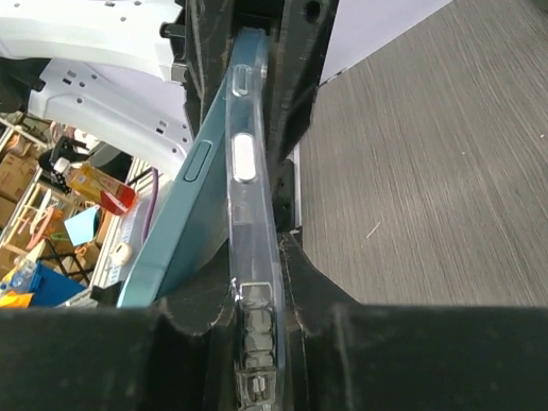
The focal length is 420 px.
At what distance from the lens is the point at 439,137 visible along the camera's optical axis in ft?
1.54

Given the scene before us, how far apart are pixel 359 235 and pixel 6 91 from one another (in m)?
0.39

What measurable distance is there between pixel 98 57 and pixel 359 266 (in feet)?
1.07

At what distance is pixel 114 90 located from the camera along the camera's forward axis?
0.43 metres

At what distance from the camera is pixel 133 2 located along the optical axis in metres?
0.31

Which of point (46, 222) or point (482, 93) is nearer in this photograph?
point (482, 93)

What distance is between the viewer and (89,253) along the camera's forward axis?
8.946 ft

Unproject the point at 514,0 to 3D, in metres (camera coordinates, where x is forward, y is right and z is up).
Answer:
(0.493, 0.292, 0.248)

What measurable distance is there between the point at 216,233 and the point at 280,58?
0.08m

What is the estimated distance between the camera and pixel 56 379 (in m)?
0.03

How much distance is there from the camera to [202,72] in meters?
0.16

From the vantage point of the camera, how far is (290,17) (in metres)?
0.16

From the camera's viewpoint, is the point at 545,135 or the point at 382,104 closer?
the point at 545,135

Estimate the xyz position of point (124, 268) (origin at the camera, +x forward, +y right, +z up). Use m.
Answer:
(0.824, -0.295, -0.124)

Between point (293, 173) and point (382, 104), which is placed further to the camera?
point (293, 173)

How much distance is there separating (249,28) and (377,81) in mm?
468

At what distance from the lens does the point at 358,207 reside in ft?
1.64

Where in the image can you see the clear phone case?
[246,159]
